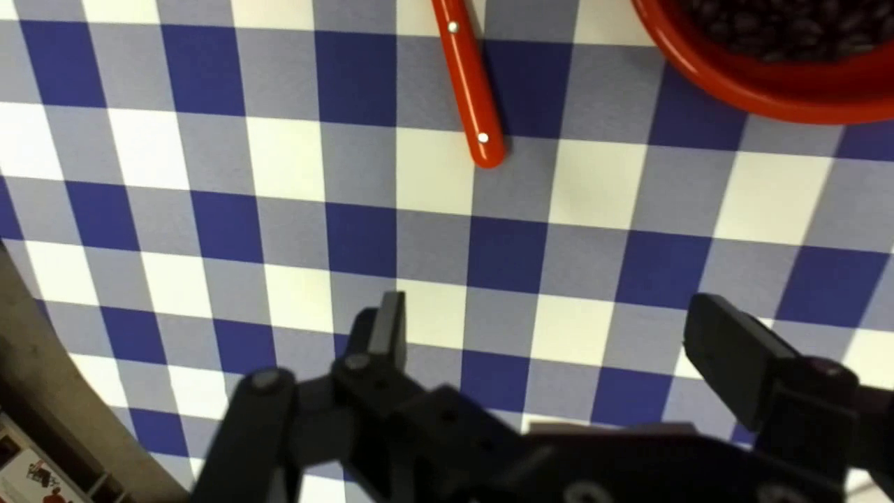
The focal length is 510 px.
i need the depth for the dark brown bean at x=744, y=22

Approximately 7.7 in.

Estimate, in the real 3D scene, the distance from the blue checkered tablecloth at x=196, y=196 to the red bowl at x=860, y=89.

Approximately 12.6 in.

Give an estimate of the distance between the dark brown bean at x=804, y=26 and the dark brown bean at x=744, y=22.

Approximately 0.8 in.

